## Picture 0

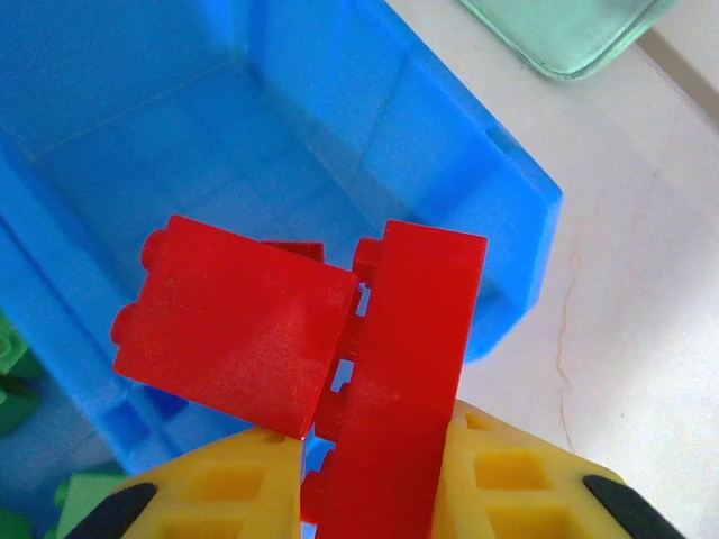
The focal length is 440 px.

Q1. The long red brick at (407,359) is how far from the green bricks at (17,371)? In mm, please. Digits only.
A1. 179

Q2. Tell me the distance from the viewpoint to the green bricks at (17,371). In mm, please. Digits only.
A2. 177

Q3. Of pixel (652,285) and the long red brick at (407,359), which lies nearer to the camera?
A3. long red brick at (407,359)

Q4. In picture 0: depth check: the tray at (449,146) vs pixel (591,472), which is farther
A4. tray at (449,146)

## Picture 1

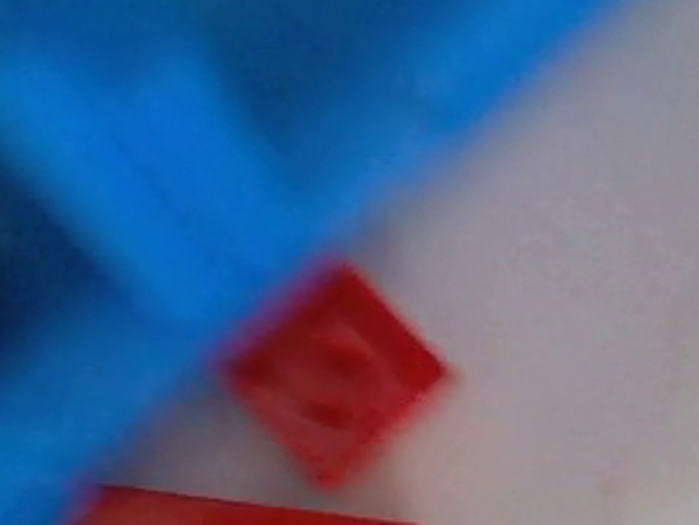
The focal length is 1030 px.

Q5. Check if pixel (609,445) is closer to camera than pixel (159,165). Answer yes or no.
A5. No

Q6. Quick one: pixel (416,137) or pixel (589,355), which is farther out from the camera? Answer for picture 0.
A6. pixel (589,355)

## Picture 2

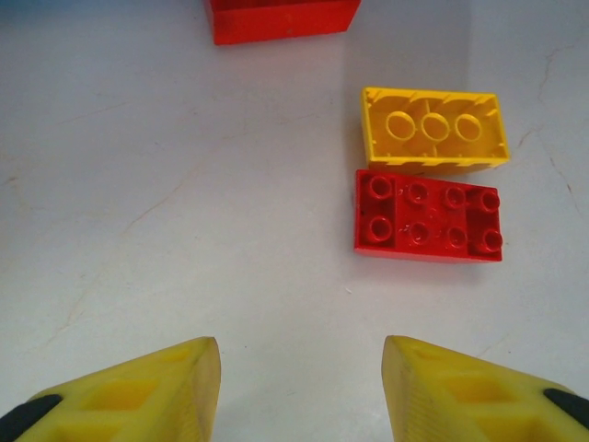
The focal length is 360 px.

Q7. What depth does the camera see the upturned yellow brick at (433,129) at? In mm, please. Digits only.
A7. 152

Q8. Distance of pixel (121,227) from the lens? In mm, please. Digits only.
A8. 137

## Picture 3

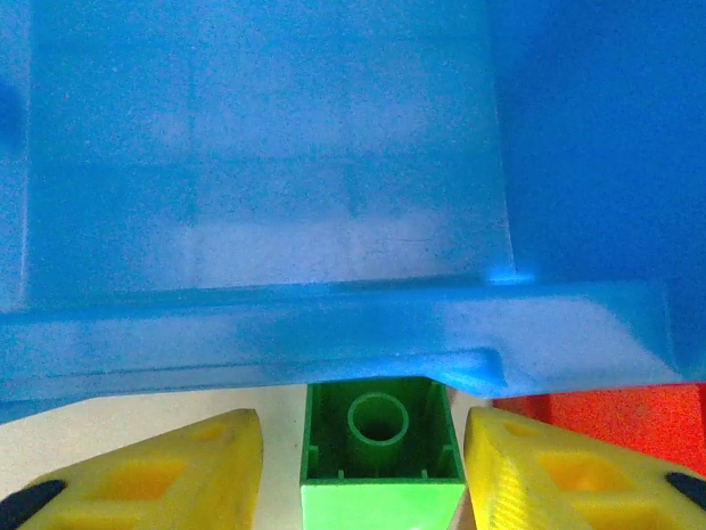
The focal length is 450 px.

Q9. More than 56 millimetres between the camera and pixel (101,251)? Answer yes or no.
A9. Yes

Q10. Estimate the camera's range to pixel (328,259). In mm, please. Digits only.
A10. 116

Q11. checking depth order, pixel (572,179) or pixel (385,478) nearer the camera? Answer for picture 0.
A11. pixel (385,478)

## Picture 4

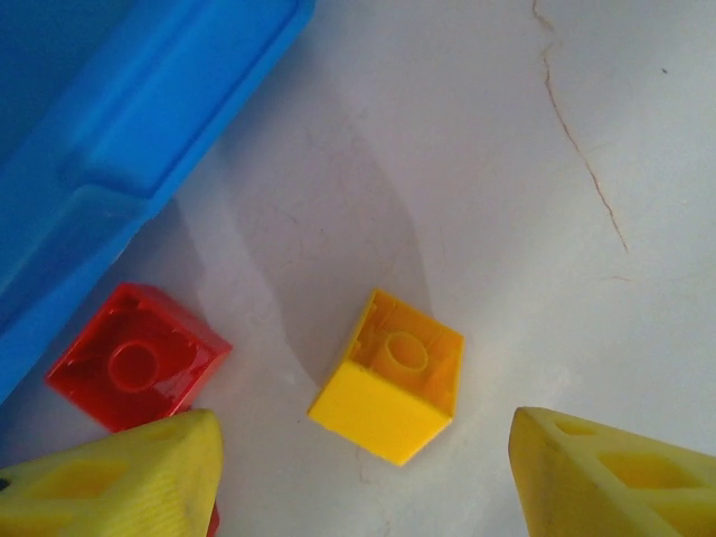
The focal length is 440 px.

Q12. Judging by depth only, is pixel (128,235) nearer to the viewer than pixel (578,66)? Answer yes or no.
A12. Yes

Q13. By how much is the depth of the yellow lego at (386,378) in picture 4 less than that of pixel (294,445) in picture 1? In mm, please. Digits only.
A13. 77

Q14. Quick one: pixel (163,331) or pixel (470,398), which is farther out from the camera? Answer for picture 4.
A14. pixel (470,398)

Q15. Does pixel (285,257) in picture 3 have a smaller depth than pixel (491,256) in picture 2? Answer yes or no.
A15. Yes

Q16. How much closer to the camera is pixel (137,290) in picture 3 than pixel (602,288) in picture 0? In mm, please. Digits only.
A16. 180

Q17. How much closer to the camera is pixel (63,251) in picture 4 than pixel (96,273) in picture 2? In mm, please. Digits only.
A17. 41

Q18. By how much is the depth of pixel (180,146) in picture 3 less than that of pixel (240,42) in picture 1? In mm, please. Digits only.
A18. 109

